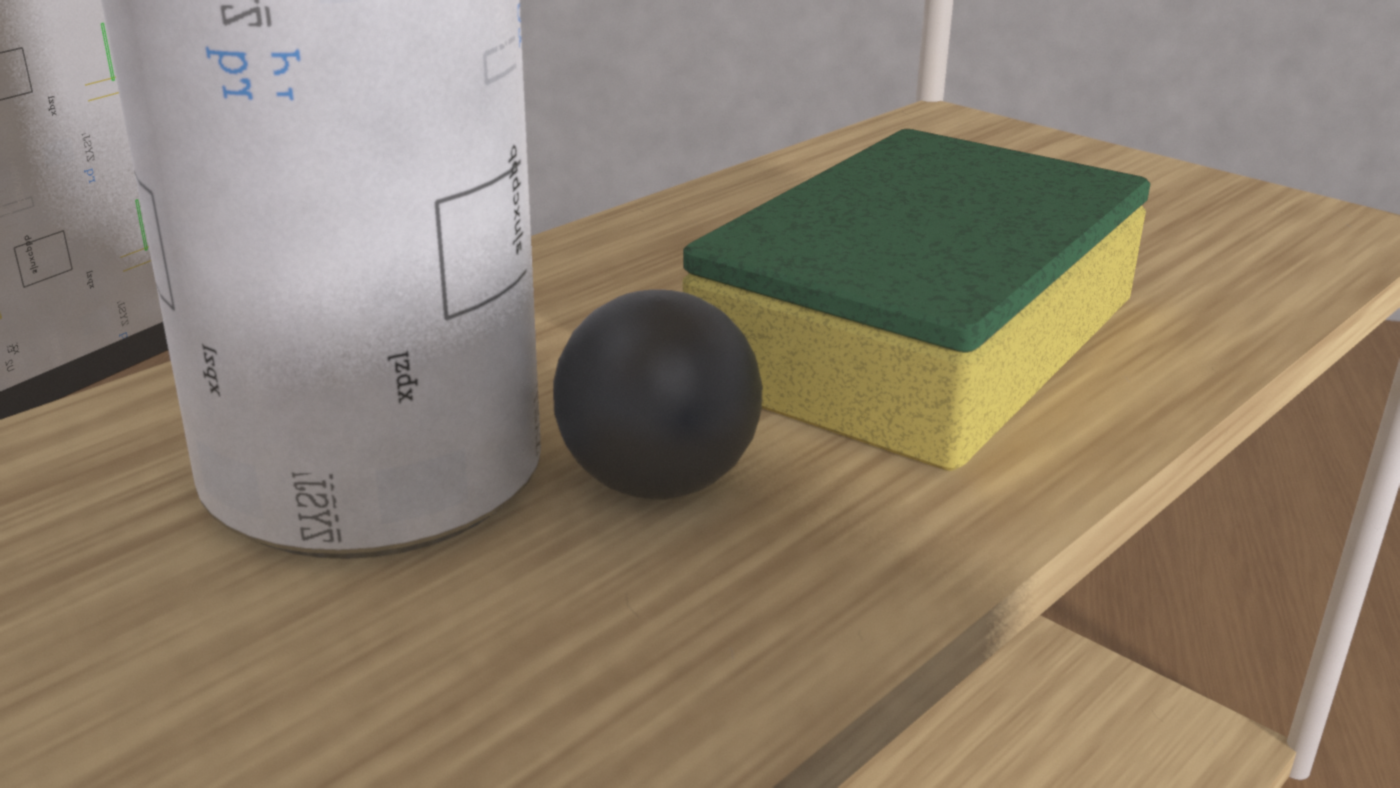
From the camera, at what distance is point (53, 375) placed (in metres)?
0.43

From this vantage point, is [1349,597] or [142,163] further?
[1349,597]

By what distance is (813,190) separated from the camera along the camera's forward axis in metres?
0.32

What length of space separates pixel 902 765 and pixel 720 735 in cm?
29.2

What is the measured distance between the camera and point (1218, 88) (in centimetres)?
244.4

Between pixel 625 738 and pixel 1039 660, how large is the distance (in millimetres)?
359

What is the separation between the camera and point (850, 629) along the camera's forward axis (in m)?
0.23

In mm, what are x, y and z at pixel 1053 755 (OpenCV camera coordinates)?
(126, 129, 483)

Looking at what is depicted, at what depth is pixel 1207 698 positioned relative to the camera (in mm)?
511

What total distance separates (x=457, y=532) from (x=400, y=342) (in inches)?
1.64

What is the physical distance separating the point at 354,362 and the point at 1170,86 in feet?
8.06

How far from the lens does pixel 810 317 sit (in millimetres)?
275

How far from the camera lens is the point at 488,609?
231mm

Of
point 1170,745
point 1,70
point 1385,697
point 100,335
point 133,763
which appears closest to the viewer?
point 133,763

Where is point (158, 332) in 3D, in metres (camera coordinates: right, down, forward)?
(-0.186, -0.021, 0.465)

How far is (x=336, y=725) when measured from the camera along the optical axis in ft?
0.67

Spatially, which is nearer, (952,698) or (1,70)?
(1,70)
